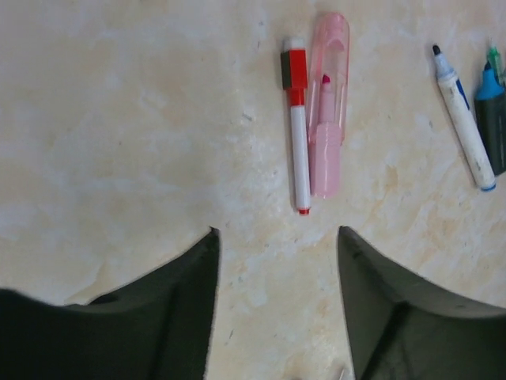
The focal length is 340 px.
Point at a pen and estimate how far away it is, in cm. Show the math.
Position in the image: (293, 55)
Opposite edges: (291, 37), (304, 215)
Apparent span = √((304 − 291)² + (215 − 37)²) = 178 px
True span ≈ 11.2 cm
Distance from the camera = focal length × true span ÷ apparent span = 340 × 11.2 ÷ 178 = 21.4 cm
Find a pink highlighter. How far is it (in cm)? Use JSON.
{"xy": [328, 79], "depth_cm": 22.1}
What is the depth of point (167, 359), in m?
0.08
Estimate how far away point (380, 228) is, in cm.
27.2
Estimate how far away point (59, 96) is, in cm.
16.8
